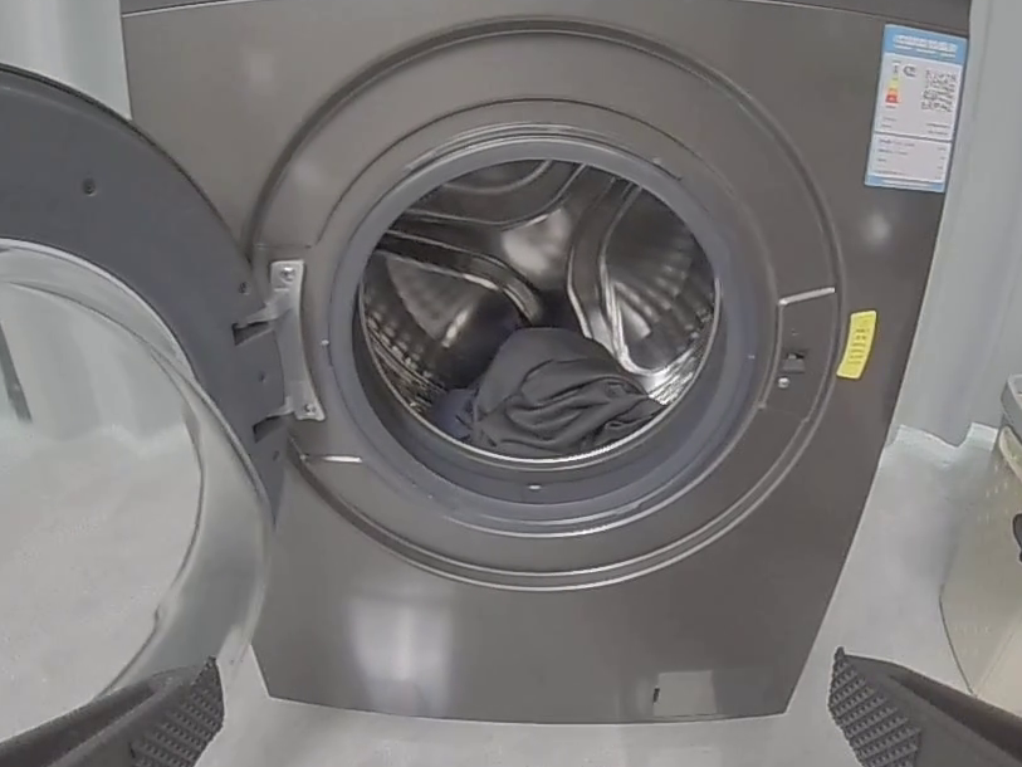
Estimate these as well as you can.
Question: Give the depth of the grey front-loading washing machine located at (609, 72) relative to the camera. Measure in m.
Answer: about 0.406 meters

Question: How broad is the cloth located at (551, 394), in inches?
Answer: about 6.0 inches

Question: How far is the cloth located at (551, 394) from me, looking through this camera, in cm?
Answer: about 64.7 centimeters

